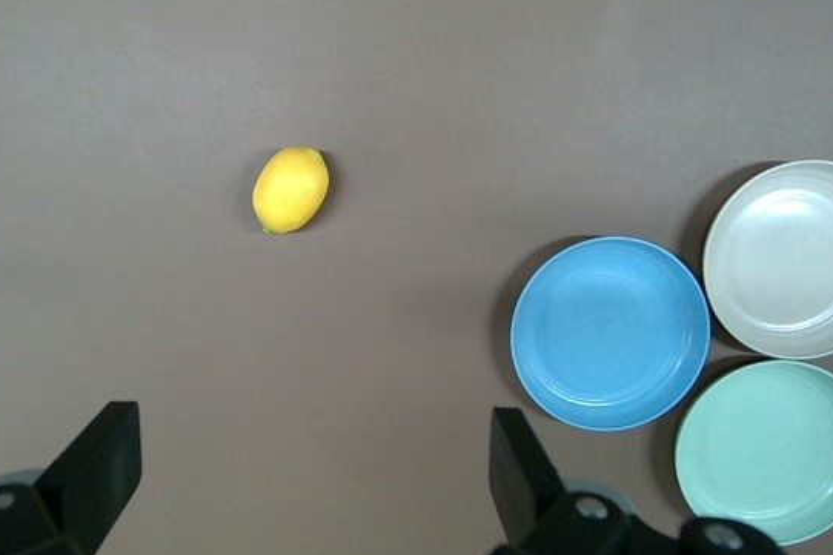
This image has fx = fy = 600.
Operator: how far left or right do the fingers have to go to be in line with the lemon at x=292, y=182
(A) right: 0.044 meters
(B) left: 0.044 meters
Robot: (B)
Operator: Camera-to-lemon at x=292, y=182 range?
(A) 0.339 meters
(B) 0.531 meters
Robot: (B)
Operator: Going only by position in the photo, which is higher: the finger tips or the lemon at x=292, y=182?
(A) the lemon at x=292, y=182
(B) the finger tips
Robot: (A)
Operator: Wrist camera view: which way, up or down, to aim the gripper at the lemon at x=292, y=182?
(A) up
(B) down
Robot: (A)
